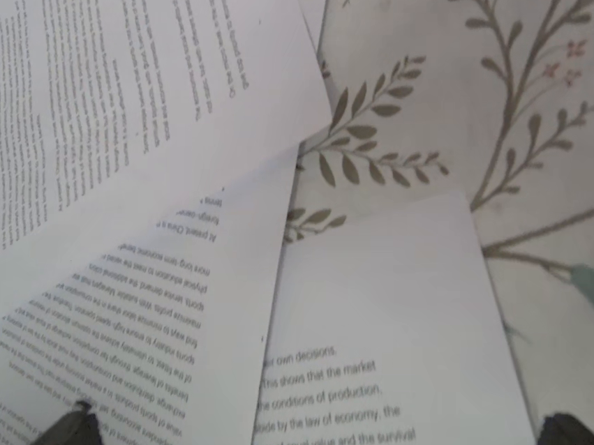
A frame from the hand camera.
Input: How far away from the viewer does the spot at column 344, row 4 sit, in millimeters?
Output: ~165 millimeters
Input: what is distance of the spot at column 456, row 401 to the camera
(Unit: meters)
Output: ~0.136 meters
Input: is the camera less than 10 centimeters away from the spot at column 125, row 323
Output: no
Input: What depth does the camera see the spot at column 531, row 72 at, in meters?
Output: ~0.129 meters
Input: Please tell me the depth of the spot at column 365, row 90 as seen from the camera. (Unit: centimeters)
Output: ~15.8 centimeters
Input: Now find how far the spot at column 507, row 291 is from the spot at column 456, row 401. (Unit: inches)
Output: ~1.3 inches
